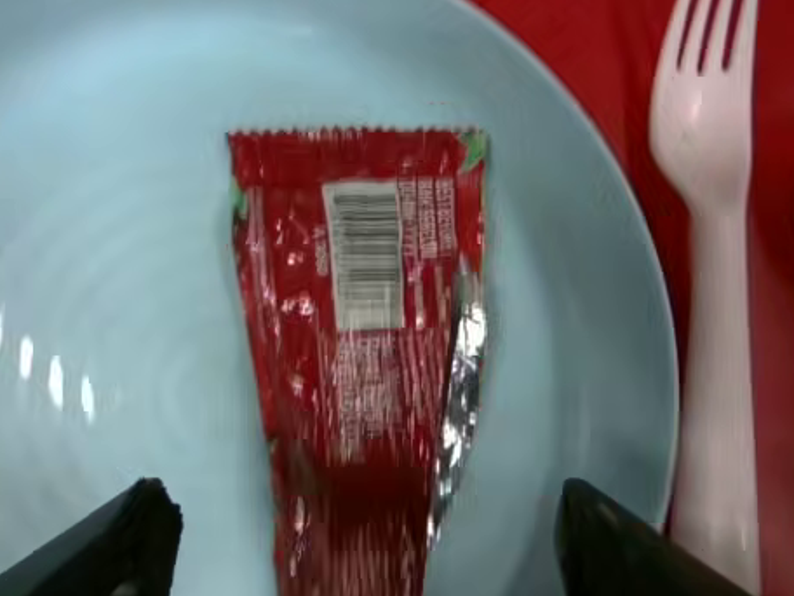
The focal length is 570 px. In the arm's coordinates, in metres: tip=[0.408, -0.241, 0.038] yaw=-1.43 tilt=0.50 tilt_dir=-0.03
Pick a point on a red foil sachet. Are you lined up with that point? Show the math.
Red foil sachet: at (359, 344)
Spot straight below the gripper: (352, 467)
Gap right in the picture ≈ 0.001 m
Gap up in the picture ≈ 0.027 m
Picture right, in the arm's axes = (cos(yaw), sin(yaw)) = (cos(-1.43), sin(-1.43)) = (0.140, -0.990)
Picture up, in the arm's axes = (-sin(yaw), cos(yaw)) = (0.990, 0.140)
Move = gap right × picture right + gap up × picture up = 0.001 × (0.140, -0.990) + 0.027 × (0.990, 0.140) = (0.027, 0.003) m
Goal = tip + move = (0.408, -0.241) + (0.027, 0.003) = (0.435, -0.238) m
Length of the move = √(0.027² + 0.003²) = 0.027 m
Lined up (within 0.02 m)? 0.027 ≥ 0.02, so no
